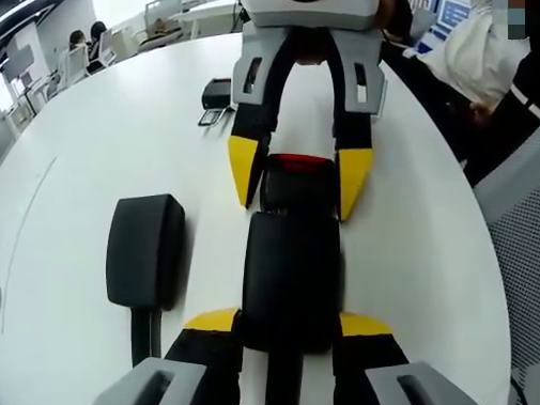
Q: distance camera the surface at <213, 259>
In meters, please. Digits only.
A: 0.143
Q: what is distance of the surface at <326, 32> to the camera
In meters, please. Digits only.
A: 0.119
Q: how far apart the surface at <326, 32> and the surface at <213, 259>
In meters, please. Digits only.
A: 0.172
